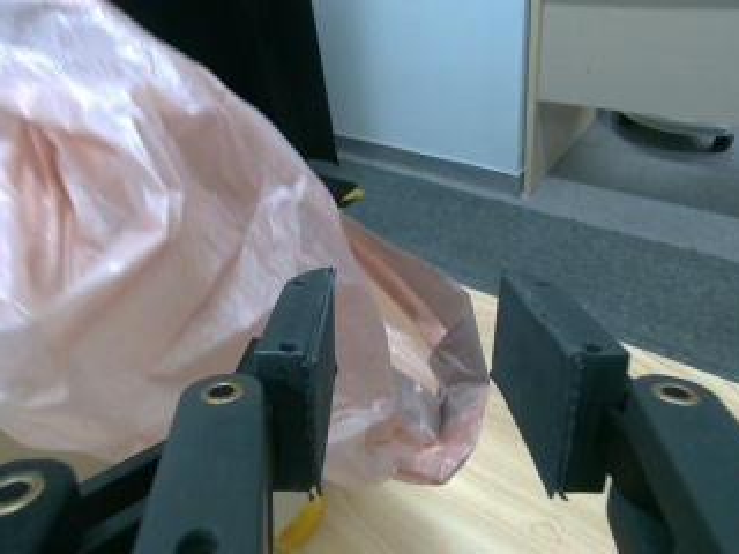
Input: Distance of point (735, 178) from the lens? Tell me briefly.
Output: 5.1 feet or so.
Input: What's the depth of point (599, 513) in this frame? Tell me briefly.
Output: That's 1.1 feet.
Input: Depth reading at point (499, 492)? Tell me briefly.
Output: Its depth is about 1.2 feet.
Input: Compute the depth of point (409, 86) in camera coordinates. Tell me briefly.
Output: Around 5.5 feet.
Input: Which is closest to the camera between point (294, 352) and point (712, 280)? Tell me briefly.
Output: Point (294, 352) is closest.
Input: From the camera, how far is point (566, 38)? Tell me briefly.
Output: 4.3 feet.
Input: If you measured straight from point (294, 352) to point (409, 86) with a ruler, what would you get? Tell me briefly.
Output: Just about 5.7 feet.
